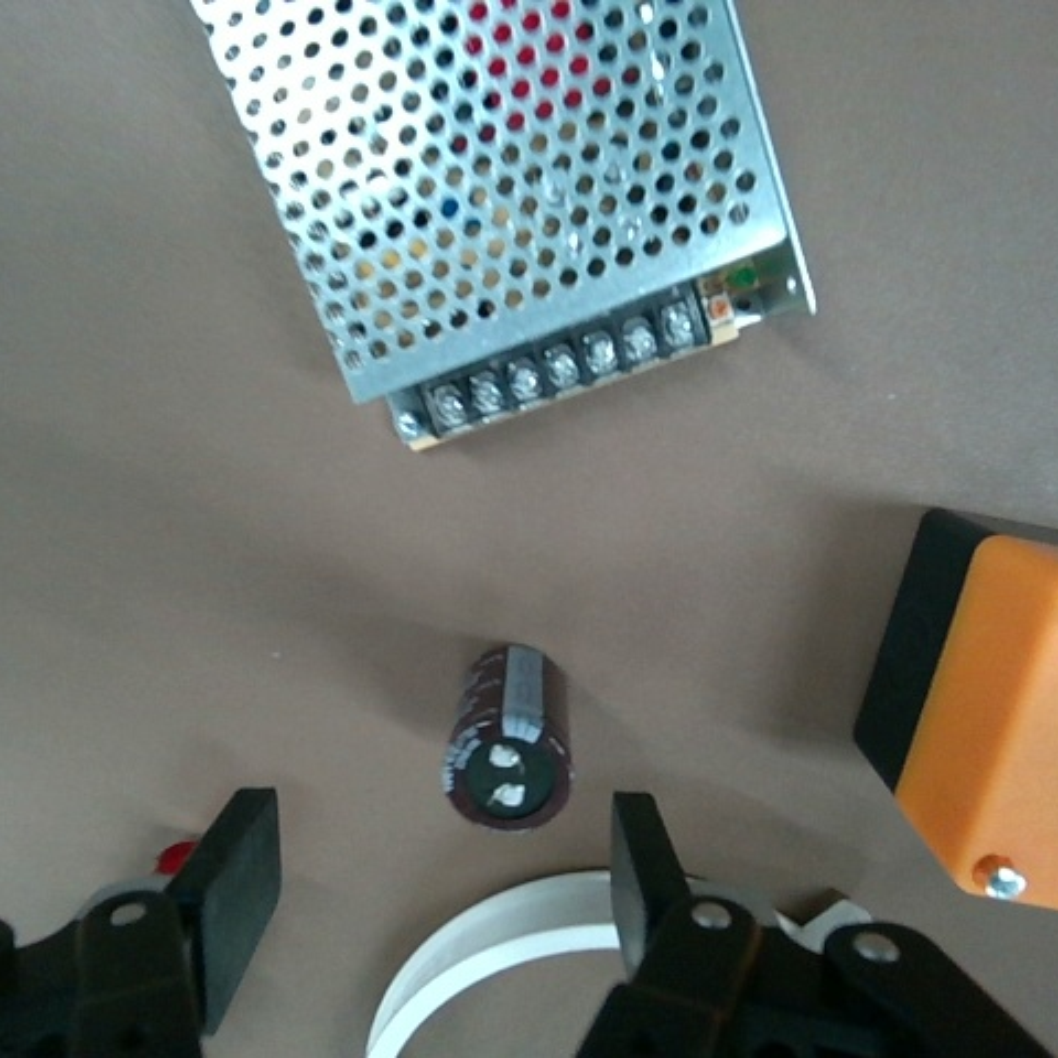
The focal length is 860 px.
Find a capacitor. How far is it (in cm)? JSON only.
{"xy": [505, 776], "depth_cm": 19.1}
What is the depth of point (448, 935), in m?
0.25
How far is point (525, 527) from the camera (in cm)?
22.4
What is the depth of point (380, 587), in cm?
23.2
